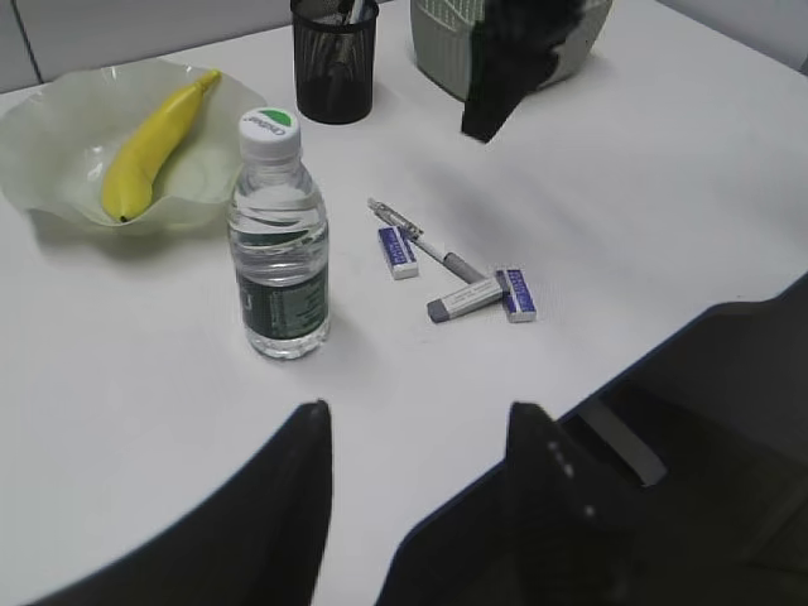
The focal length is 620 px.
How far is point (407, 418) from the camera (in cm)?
40.2
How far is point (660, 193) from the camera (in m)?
0.591
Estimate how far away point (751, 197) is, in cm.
60.1
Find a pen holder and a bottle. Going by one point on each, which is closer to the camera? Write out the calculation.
Pen holder: pixel (335, 62), depth ≈ 57.8 cm
Bottle: pixel (278, 240), depth ≈ 34.6 cm
Compare the depths: 34.6 < 57.8
Closer: bottle
